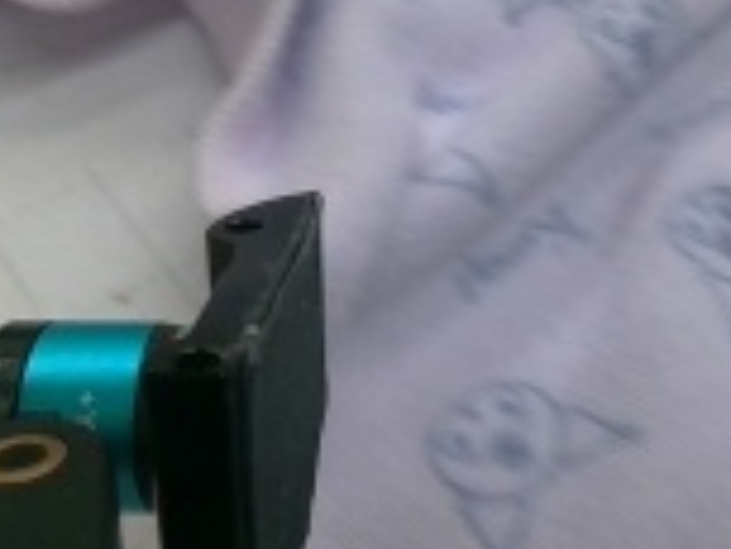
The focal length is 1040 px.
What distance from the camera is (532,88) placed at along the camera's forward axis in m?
0.18

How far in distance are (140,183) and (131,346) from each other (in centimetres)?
10.1

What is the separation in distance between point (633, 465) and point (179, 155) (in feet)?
0.30

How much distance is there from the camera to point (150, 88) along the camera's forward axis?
191 mm

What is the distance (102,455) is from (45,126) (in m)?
0.12

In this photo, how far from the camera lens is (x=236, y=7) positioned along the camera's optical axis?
19.3 centimetres

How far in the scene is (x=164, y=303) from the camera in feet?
0.53

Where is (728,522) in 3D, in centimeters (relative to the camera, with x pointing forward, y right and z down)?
(14.5, 5.1, 3.5)

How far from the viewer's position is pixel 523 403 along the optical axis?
0.508 ft

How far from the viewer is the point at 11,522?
2.53 inches

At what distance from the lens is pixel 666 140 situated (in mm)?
192

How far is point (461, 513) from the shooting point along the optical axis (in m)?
0.14

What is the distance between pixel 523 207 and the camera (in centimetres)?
17.9

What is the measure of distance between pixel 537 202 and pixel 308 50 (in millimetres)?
49

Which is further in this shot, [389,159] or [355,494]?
[389,159]

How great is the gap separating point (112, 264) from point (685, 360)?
0.09 m

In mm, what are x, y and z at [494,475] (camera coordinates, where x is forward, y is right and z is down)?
(147, 19, 28)

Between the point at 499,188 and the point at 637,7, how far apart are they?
55 millimetres

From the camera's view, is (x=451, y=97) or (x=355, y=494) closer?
(x=355, y=494)

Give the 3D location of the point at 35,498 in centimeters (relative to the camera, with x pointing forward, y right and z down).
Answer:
(6.6, -2.0, 1.4)
